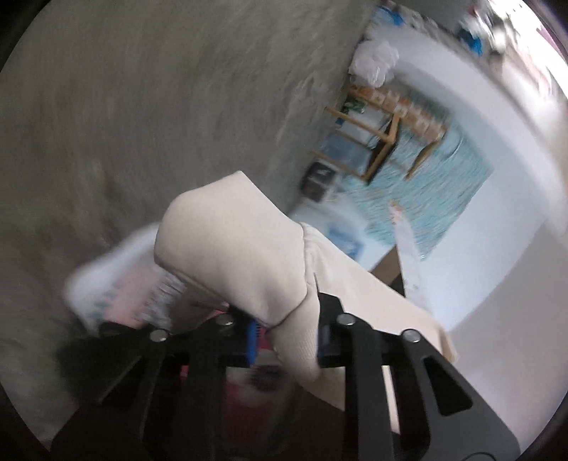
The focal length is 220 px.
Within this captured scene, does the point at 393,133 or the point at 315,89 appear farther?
the point at 393,133

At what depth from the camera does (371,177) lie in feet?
4.172

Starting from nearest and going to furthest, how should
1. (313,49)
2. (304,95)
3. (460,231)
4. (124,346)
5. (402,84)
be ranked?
(124,346)
(313,49)
(304,95)
(402,84)
(460,231)

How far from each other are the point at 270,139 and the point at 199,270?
1.993 feet

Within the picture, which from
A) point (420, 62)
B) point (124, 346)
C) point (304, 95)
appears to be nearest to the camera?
point (124, 346)

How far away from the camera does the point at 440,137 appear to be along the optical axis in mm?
1294

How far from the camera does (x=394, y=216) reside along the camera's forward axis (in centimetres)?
59.1

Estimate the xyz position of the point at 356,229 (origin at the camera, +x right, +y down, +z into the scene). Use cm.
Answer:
(71.5, 3.9, 211.6)

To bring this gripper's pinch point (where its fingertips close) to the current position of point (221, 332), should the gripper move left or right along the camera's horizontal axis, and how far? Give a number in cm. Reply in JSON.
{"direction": "left", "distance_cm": 2.3}

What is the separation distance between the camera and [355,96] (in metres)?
1.296

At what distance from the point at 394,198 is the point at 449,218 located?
2.118ft

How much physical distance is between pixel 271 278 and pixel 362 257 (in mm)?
2325

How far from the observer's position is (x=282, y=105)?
21.38 inches

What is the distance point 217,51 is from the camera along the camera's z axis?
0.718ft

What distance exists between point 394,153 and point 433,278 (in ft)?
4.909

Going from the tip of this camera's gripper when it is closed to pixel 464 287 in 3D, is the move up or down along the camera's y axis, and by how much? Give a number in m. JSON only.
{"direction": "down", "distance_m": 0.727}

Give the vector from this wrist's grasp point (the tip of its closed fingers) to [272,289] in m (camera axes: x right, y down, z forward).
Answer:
(-0.005, -0.009, -0.044)

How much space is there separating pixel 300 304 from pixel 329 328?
0.62 inches

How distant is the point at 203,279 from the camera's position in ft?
0.270

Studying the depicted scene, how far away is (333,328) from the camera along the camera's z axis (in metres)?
0.078

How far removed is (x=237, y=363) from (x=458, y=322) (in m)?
3.559

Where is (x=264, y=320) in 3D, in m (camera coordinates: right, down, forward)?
(-0.009, 0.039, 0.084)

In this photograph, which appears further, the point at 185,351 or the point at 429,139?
the point at 429,139

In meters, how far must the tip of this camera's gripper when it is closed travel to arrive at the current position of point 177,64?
0.264

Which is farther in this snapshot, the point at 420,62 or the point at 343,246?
the point at 343,246

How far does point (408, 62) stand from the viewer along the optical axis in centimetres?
87.9

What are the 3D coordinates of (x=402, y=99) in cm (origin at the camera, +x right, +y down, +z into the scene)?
(87.5, -95.1, 127.3)
